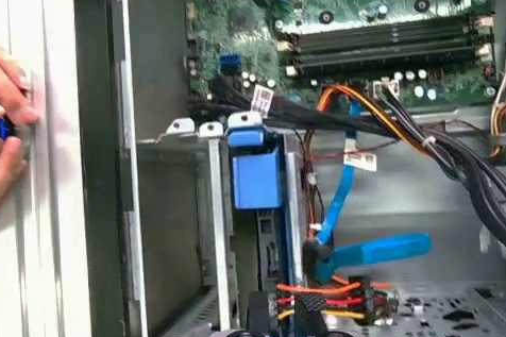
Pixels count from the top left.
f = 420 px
Please say whether the blue plastic block at (x=256, y=186) is too wide for gripper fingers that open to 1.5 in. (yes/no)
=> no
If the small white sticker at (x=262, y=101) is your reference, is the blue plastic block at (x=256, y=186) up or down in this image?
=> down
